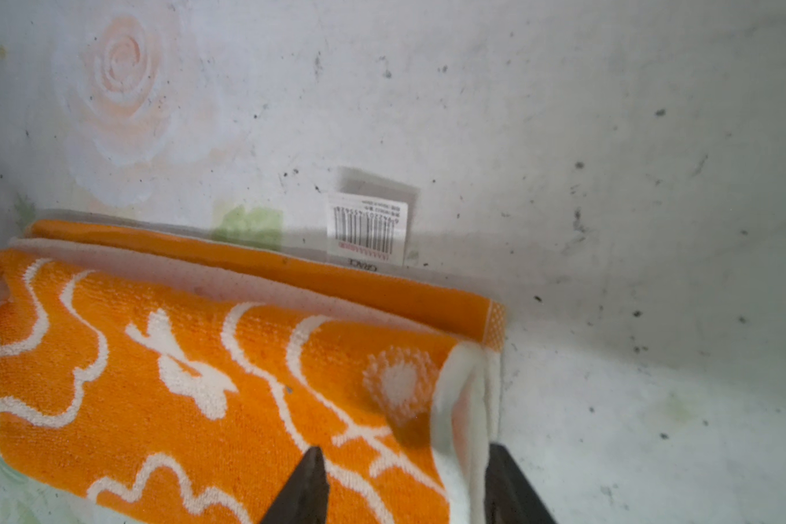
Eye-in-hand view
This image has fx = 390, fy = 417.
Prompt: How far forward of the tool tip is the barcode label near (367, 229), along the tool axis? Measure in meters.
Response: 0.065 meters

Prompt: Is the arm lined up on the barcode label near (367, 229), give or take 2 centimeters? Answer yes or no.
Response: no

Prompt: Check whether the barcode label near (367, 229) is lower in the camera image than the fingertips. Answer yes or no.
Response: no

